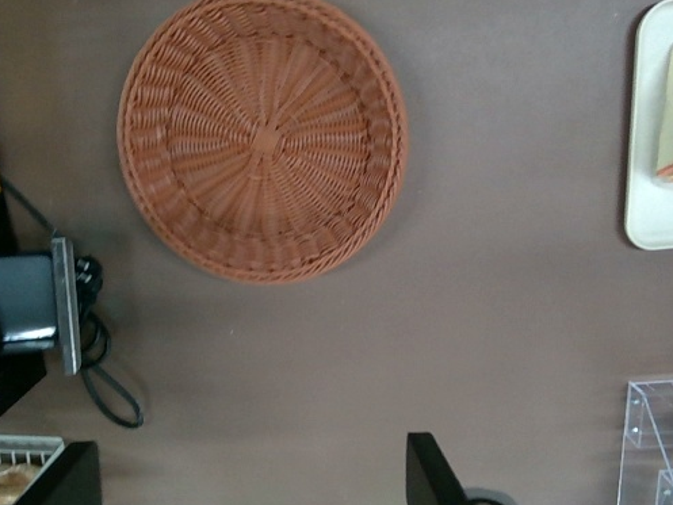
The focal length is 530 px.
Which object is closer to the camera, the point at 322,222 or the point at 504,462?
the point at 322,222

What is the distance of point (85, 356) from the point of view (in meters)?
0.638

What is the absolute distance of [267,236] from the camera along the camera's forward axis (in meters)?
0.597

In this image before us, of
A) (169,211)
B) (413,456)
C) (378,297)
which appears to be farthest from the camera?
(378,297)

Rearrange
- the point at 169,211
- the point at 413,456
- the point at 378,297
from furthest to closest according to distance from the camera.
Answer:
the point at 378,297, the point at 169,211, the point at 413,456

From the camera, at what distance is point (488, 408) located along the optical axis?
666 mm

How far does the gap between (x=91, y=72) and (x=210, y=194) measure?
0.595ft

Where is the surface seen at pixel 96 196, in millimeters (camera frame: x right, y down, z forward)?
(-276, -64, 600)

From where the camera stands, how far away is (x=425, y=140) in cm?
58.4

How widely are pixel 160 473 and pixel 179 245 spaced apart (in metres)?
0.338

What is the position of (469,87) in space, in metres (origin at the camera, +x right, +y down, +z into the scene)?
(0.143, -0.179, 0.571)

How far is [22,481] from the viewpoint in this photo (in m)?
0.656

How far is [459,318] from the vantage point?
63.7 centimetres

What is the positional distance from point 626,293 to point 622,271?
2.8 cm

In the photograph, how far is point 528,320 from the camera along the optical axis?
0.637 metres

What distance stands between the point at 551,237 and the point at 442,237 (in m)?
0.128

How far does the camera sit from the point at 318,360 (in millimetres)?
651

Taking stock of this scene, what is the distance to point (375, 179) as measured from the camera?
55.6 centimetres

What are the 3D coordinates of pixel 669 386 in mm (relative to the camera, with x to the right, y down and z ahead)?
(418, 169, 657)

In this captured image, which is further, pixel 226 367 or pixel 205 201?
pixel 226 367

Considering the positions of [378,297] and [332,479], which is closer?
[378,297]

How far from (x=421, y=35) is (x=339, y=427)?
47.7 cm

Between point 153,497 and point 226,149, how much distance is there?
0.480 m
